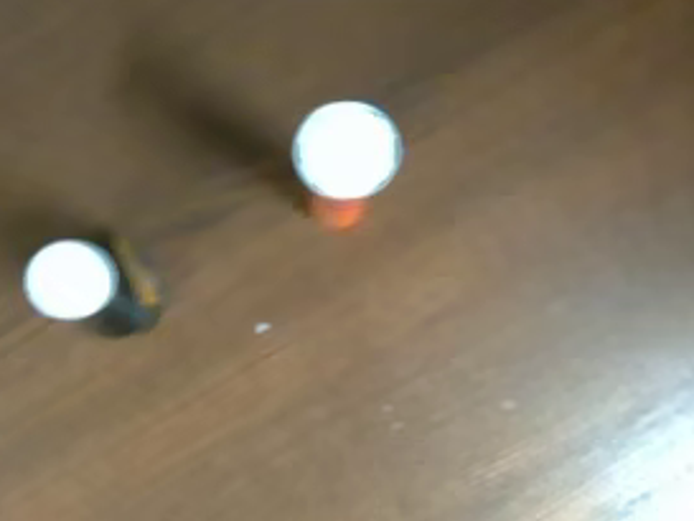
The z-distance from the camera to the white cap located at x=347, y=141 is 29.4 cm.
